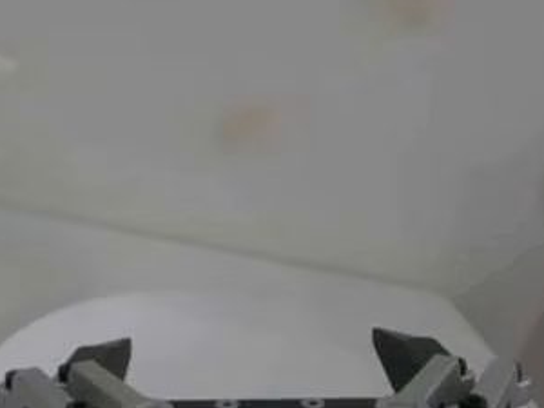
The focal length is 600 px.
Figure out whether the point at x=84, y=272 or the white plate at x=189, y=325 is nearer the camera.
The white plate at x=189, y=325

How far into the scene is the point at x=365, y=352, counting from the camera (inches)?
20.4in

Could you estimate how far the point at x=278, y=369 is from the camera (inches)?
17.8in

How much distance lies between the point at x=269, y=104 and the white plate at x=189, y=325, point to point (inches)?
11.6in

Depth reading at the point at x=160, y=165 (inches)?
26.5in

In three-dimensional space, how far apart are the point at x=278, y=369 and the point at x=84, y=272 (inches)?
8.3in

